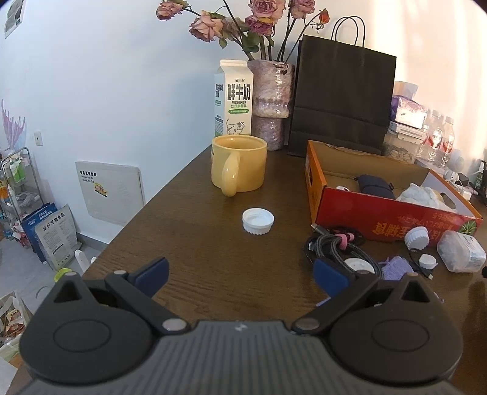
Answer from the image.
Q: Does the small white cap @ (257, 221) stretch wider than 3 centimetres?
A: yep
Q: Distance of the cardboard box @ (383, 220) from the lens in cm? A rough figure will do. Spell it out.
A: twenty-seven centimetres
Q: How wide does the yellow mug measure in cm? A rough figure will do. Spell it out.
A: nine centimetres
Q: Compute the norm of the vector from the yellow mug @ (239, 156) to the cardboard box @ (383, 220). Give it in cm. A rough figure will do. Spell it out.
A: twenty-three centimetres
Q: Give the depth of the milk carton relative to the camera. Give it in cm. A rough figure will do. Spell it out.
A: forty-seven centimetres
